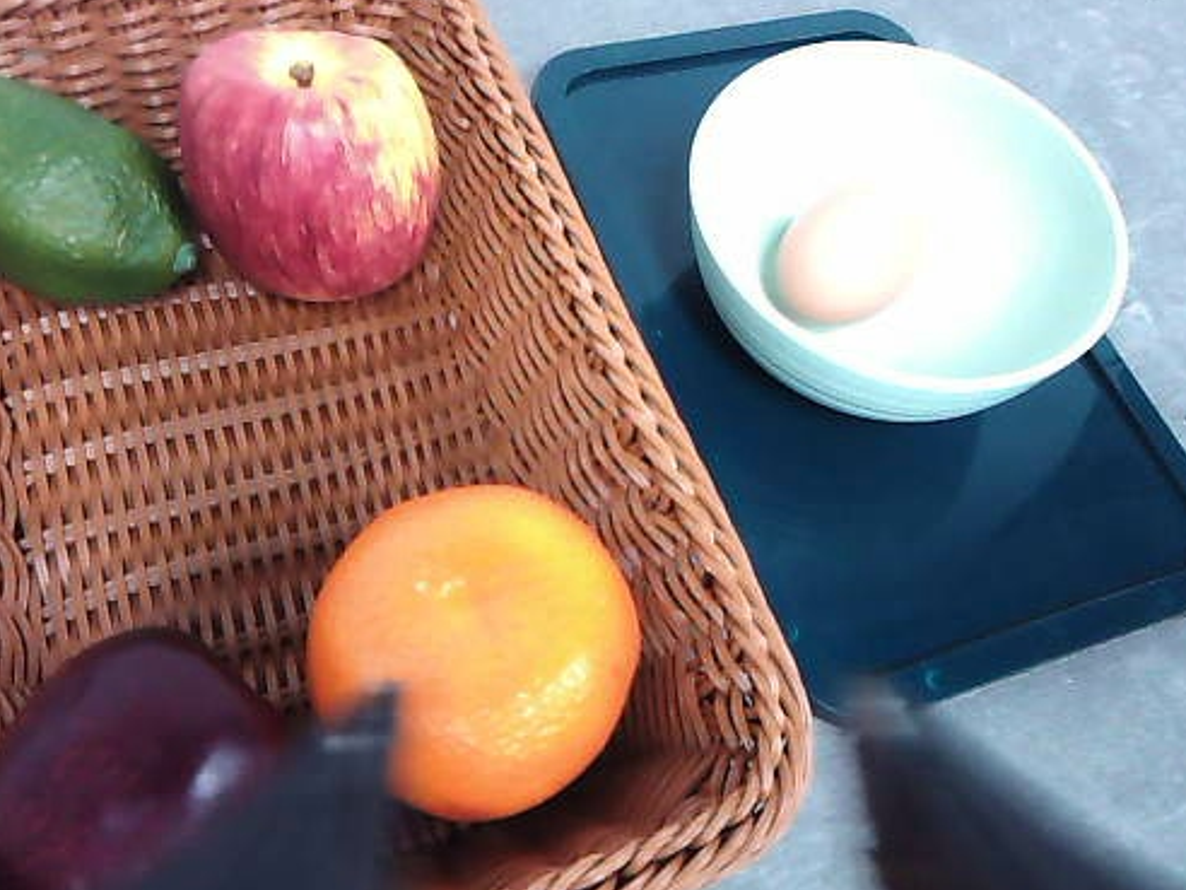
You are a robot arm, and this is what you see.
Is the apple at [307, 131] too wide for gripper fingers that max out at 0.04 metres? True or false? true
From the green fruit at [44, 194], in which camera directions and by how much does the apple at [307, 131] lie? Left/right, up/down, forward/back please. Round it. 0.07 metres right, 0.02 metres up, 0.00 metres back
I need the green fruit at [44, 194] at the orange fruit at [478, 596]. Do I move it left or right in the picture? right
